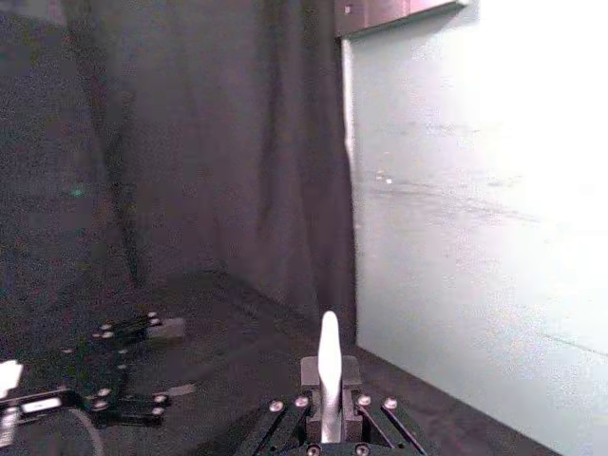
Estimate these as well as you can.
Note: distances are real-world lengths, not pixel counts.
The distance separating the spot at (x=577, y=112) and the spot at (x=229, y=370) is roughly 59.3 centimetres.
The spot at (x=105, y=200) has a depth from the camera of 70.0 centimetres.
The spot at (x=409, y=67) has a depth from the camera of 69.3 centimetres.
The range from the camera to the spot at (x=229, y=370) is 48.4 centimetres.
The distance between the lens and the spot at (x=542, y=118) is 55.0 centimetres.
Seen from the camera, of the spot at (x=577, y=112) and the spot at (x=189, y=62) the further one is the spot at (x=189, y=62).
